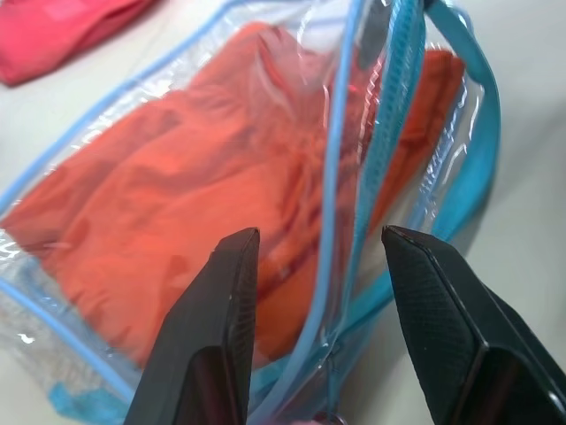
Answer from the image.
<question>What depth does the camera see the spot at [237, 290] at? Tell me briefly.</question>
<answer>The camera is separated from the spot at [237, 290] by 0.069 m.</answer>
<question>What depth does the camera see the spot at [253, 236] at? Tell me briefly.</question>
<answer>The camera is separated from the spot at [253, 236] by 0.089 m.</answer>
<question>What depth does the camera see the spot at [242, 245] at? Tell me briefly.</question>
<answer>The camera is separated from the spot at [242, 245] by 0.082 m.</answer>
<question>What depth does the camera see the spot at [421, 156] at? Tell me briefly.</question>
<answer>The camera is separated from the spot at [421, 156] by 0.156 m.</answer>
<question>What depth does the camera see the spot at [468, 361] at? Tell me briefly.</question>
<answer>The camera is separated from the spot at [468, 361] by 0.060 m.</answer>
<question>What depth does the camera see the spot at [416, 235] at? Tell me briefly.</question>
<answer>The camera is separated from the spot at [416, 235] by 0.084 m.</answer>
